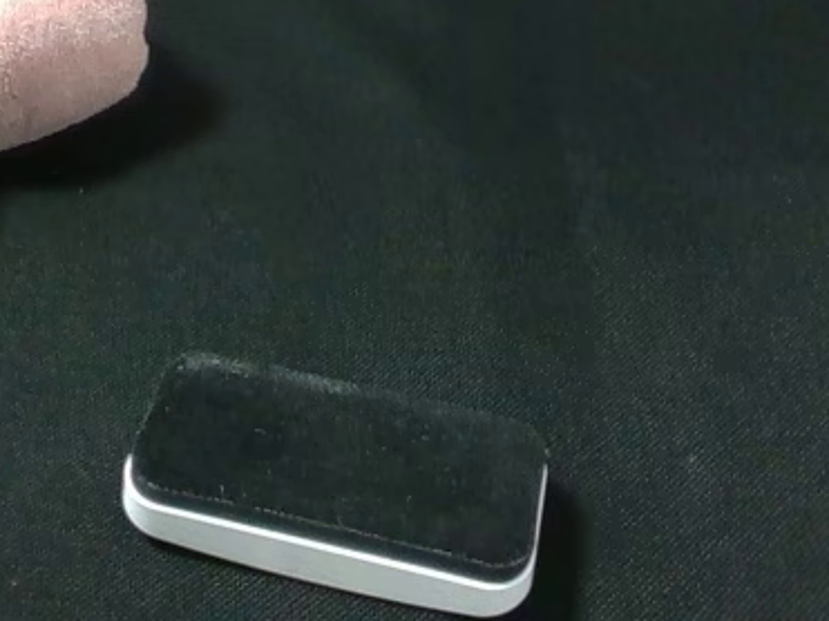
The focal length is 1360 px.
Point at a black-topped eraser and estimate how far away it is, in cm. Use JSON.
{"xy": [336, 485], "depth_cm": 41.1}
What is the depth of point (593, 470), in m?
0.458
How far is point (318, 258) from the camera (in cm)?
51.4
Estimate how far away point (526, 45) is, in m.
0.609
